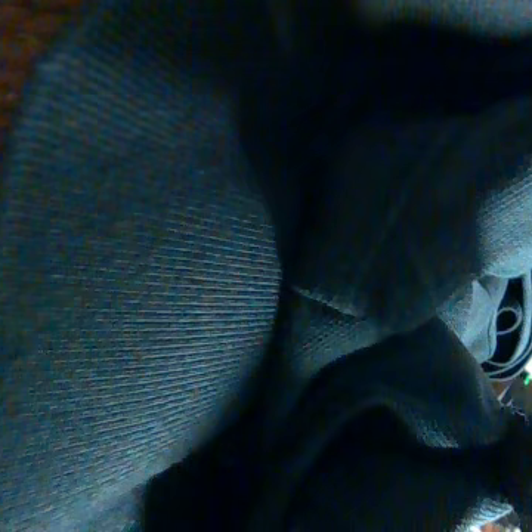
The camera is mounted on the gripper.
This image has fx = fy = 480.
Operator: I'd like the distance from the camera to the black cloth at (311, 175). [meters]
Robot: 0.092 m
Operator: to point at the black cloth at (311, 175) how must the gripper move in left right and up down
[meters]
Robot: 0.005 m to the right, 0.048 m up
